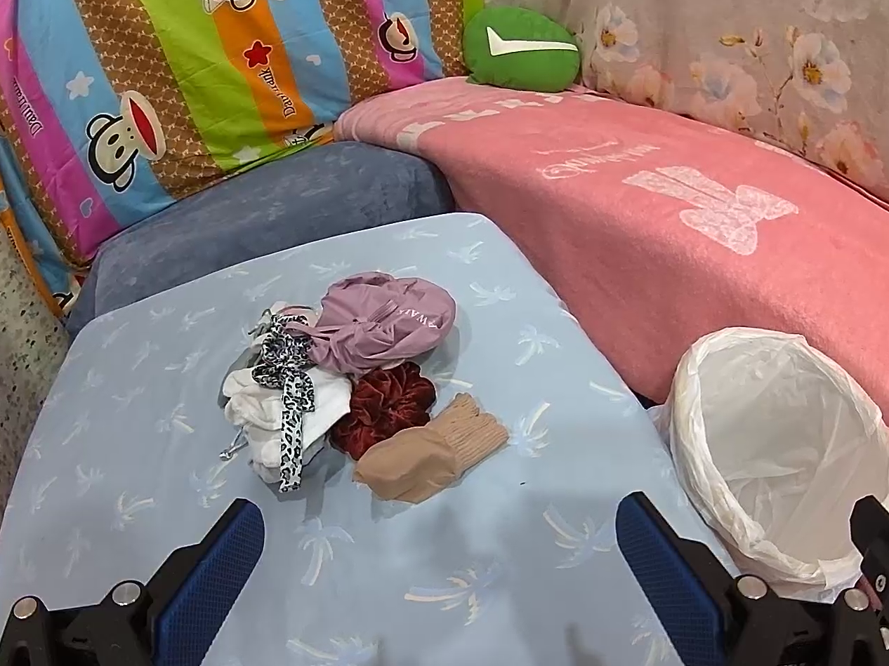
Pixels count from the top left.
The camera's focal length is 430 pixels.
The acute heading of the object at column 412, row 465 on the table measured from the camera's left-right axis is 41 degrees.
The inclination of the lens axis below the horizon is 40 degrees.
